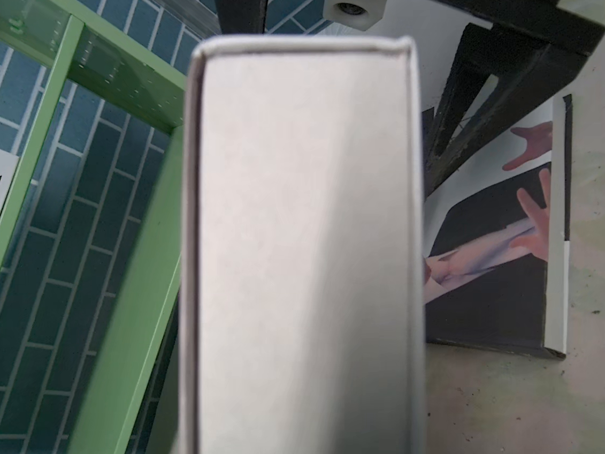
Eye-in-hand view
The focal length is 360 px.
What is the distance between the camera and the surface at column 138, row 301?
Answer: 17.6 in.
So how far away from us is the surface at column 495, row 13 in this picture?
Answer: About 4.6 in from the camera.
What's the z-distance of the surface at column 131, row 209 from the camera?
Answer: Roughly 24.2 in from the viewpoint.
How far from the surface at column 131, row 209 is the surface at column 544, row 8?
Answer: It's about 24.3 in.
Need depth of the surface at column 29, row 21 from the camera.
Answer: It's roughly 14.5 in from the lens.
